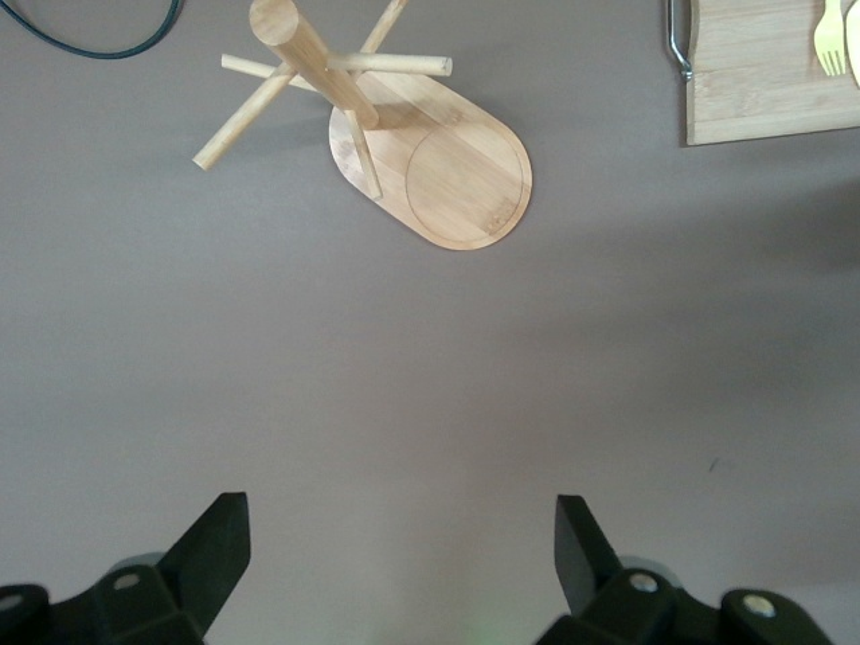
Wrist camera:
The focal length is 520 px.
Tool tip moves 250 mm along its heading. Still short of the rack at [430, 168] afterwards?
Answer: yes
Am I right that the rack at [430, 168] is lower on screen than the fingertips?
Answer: no
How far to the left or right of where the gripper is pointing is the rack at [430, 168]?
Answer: right: 6 mm
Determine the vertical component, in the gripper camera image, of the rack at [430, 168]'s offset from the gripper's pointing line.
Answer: up: 192 mm
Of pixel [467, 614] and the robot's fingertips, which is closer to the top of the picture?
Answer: the robot's fingertips
